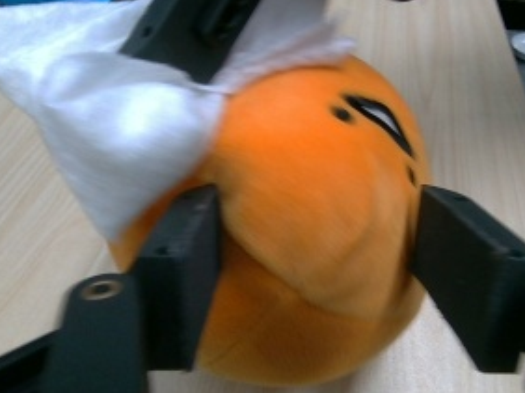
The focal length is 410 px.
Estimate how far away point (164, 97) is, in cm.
9.2
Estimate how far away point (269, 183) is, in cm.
9.7
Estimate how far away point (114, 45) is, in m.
0.098
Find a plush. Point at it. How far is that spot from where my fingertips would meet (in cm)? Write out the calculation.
Where the fingertips would meet: pixel (317, 215), depth: about 11.4 cm
Plush: pixel (313, 164), depth: about 9.1 cm
Forward = object depth - fingertip depth = 9.1 - 11.4 = -2.3 cm
Right of the fingertips: about -0.3 cm
Down from the fingertips: about -1.3 cm
Total distance = sqrt(forward^2 + right^2 + down^2) = sqrt((-2.3)^2 + (-0.3)^2 + (-1.3)^2) = 2.7 cm
